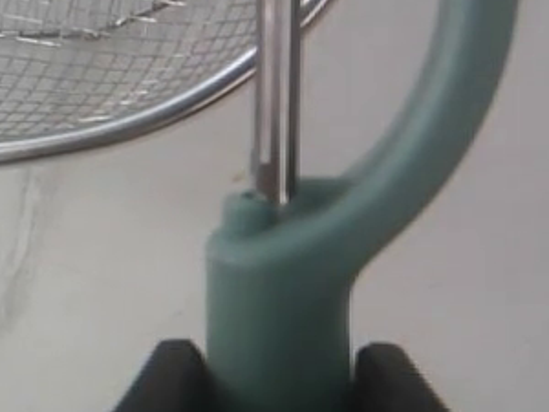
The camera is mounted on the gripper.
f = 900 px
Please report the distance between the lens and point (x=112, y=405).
Its depth is about 10.6in.
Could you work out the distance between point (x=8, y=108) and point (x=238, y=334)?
Roughly 7.5in.
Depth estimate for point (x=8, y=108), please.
It's about 10.9in away.
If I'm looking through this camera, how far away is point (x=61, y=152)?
Roughly 8.2in.
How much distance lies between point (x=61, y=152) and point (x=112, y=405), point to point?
Somewhere around 3.7in.
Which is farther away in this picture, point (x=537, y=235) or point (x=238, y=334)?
Probably point (x=537, y=235).
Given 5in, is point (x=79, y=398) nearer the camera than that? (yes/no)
no
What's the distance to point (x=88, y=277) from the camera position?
Depth: 10.7in.
